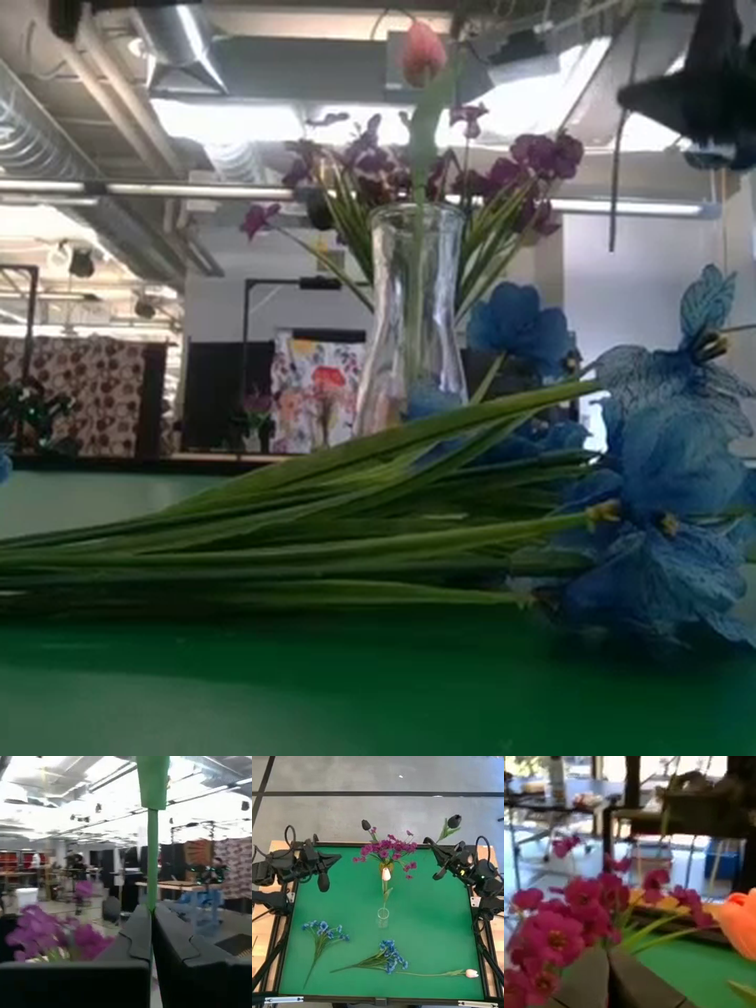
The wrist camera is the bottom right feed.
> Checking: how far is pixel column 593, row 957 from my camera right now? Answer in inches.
About 3.8 inches.
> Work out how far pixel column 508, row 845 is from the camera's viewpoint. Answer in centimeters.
It's about 373.9 centimeters away.
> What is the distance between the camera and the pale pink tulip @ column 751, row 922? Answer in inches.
9.9 inches from the camera.
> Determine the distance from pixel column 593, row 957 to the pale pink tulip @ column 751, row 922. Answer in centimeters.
They're about 17.6 centimeters apart.
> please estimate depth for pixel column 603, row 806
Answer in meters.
Close to 2.118 meters.
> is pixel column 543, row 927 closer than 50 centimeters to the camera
yes
